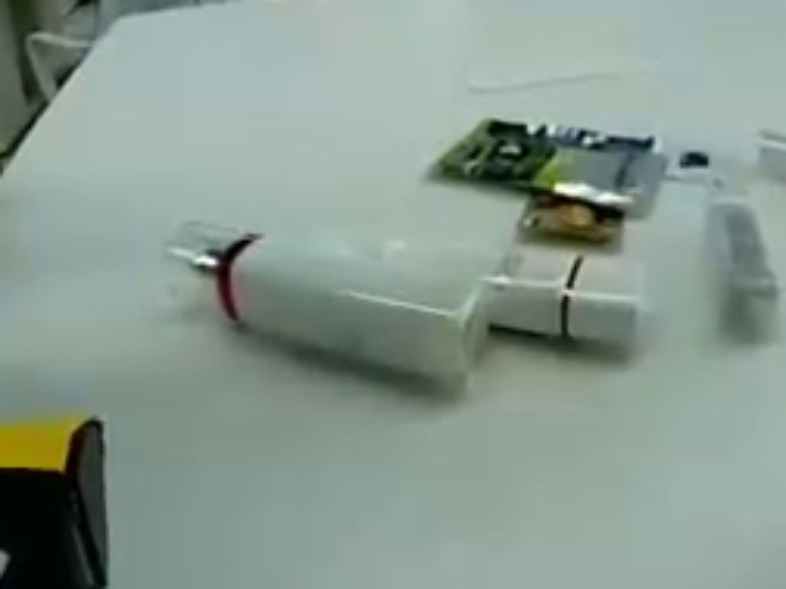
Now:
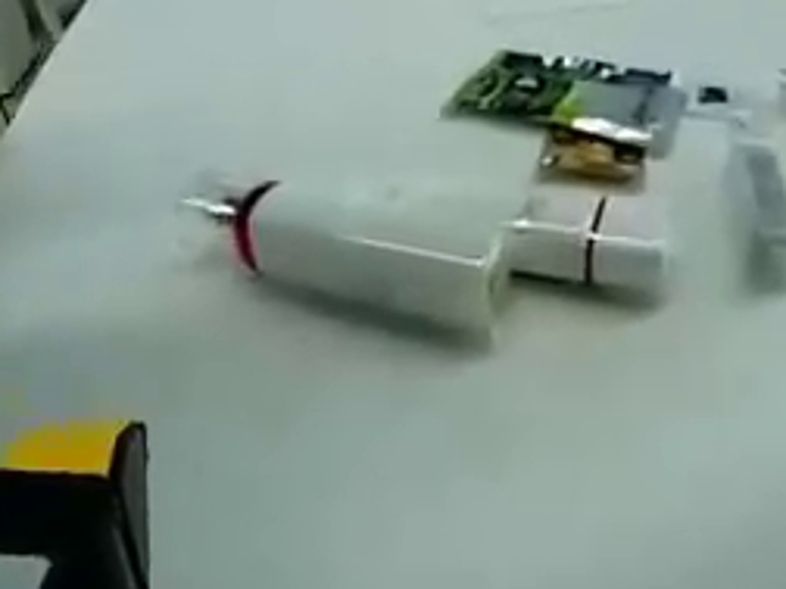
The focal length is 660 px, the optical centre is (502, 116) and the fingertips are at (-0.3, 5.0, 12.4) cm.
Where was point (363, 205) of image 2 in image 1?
[344, 260]
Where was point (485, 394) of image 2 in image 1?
[461, 440]
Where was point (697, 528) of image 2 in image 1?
[673, 569]
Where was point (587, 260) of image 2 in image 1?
[563, 314]
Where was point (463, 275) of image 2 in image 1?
[437, 326]
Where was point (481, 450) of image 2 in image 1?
[455, 493]
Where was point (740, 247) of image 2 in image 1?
[717, 300]
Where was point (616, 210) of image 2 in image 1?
[592, 268]
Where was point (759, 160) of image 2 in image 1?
[736, 217]
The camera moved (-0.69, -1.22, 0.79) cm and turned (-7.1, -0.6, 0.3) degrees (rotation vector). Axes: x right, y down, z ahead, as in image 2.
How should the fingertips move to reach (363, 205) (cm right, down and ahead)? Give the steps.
Same point in image 1: (344, 260)
Lens distortion: too large to triangulate
Estimated depth ~ 30.0 cm
Right of the camera ~ -6.5 cm
Down from the camera ~ 4.1 cm
From the fingertips = (right, down, depth) - fingertips = (-6.5, 4.1, 30.0) - (-0.3, 5.0, 12.4) = (-6.2, -0.9, 17.6) cm
Would the fingertips close on that exact spot? no
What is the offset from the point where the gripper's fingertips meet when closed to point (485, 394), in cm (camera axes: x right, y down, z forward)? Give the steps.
Same point in image 1: (461, 440)
Lens distortion: too large to triangulate
Estimated depth ~ 25.2 cm
Right of the camera ~ -0.7 cm
Down from the camera ~ 11.3 cm
From the fingertips = (right, down, depth) - fingertips = (-0.7, 11.3, 25.2) - (-0.3, 5.0, 12.4) = (-0.4, 6.3, 12.8) cm
Would the fingertips close on that exact spot? no
